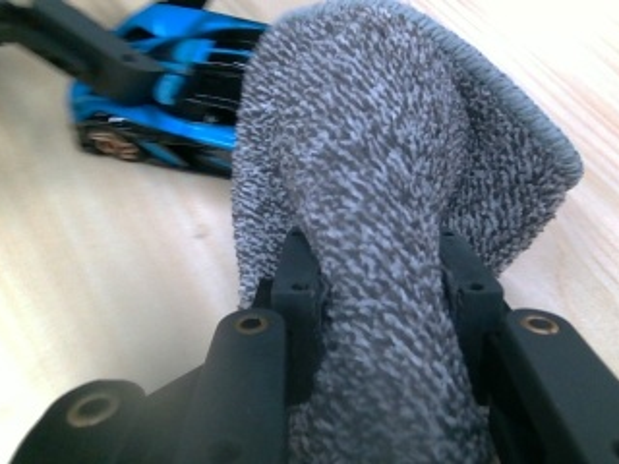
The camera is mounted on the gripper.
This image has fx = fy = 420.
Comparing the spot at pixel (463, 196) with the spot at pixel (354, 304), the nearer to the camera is the spot at pixel (354, 304).
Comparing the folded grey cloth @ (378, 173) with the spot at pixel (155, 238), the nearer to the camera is the folded grey cloth @ (378, 173).
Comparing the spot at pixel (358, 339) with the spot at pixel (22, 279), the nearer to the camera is the spot at pixel (358, 339).
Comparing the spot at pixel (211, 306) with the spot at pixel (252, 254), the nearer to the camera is the spot at pixel (252, 254).
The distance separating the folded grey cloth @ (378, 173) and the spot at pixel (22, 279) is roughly 5.6 in.
